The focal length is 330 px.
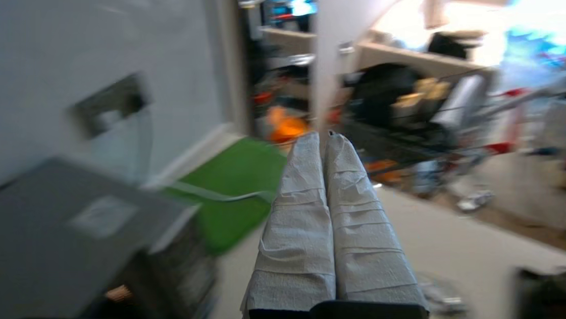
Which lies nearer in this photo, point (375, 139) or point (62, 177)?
point (62, 177)

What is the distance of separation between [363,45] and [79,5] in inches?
77.14

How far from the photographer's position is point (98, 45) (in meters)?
0.676

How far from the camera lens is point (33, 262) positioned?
1.517 ft

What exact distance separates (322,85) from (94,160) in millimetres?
1328

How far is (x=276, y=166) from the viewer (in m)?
1.043

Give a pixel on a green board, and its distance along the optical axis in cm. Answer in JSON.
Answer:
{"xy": [231, 180], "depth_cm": 100.7}

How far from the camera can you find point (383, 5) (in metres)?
2.455

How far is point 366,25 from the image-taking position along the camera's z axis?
2.268m

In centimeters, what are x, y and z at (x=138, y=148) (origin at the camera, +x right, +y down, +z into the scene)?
(-37.5, -2.8, 86.1)

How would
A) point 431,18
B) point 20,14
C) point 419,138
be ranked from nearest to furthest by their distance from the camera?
point 20,14 < point 419,138 < point 431,18

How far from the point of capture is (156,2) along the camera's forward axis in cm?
77.4

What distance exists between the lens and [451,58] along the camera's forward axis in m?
2.032

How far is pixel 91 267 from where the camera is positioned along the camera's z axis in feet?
1.500

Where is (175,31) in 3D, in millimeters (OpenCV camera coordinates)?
(-278, -329, 851)

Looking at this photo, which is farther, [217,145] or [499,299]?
[217,145]

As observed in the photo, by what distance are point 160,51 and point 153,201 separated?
0.453 metres

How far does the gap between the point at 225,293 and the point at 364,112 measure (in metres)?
1.041
